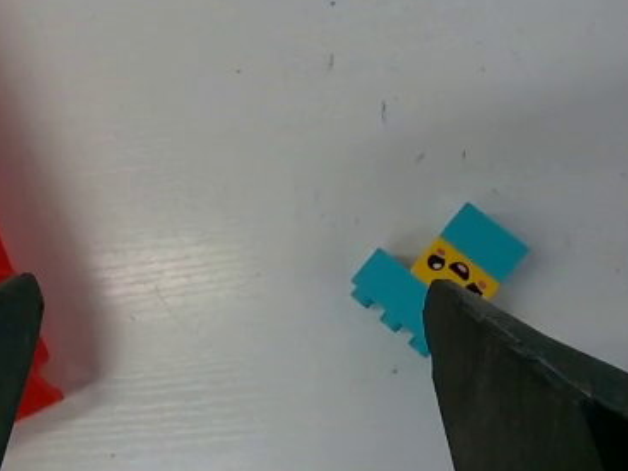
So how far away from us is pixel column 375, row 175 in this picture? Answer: 32.2 centimeters
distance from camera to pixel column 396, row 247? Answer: 31.6 centimeters
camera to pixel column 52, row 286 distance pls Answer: 33.3 centimeters
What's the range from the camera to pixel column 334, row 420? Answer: 31.0 centimeters
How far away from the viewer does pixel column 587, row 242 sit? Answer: 30.7 centimeters
